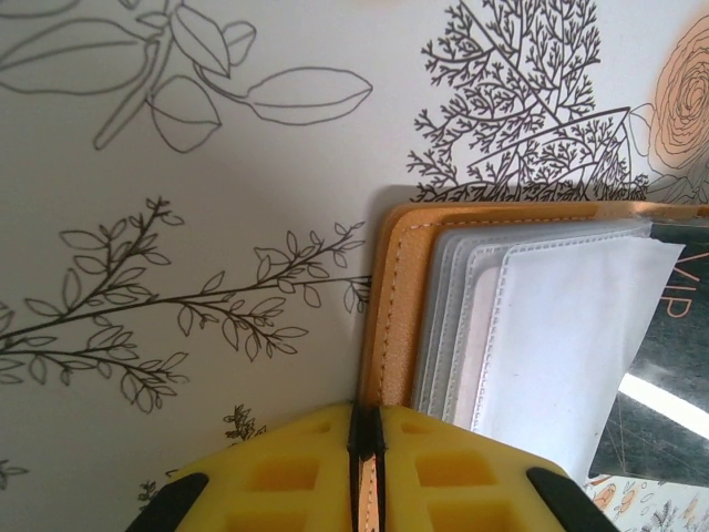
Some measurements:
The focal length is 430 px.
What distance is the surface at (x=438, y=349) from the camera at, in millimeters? 86
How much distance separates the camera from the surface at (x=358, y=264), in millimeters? 81
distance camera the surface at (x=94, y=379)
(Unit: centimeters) 6.5
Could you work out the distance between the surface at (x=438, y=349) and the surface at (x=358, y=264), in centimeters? 2.4
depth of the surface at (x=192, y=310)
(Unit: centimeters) 6.9
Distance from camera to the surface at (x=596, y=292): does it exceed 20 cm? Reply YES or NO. NO
